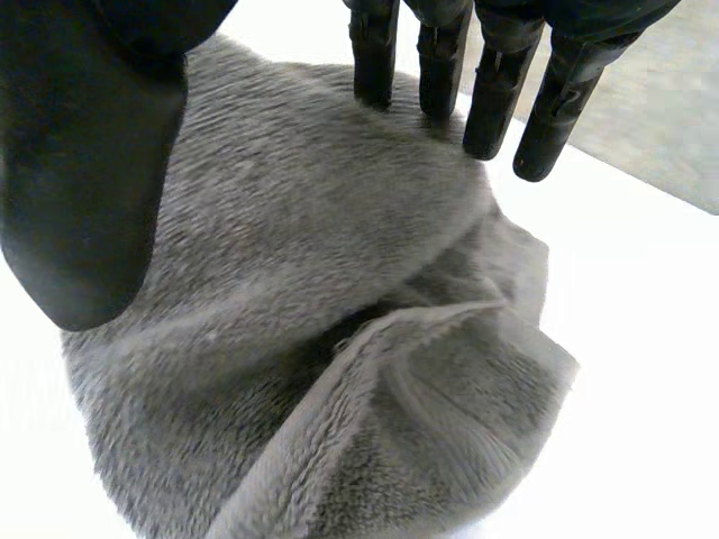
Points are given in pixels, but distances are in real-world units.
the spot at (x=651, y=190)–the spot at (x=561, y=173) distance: 15.0 centimetres.
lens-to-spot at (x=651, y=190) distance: 63.9 centimetres.
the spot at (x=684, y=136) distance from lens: 62.7 centimetres.
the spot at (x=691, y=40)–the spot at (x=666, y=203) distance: 22.9 centimetres.
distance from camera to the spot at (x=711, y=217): 59.1 centimetres.
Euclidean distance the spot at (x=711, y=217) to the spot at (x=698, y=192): 5.0 centimetres.
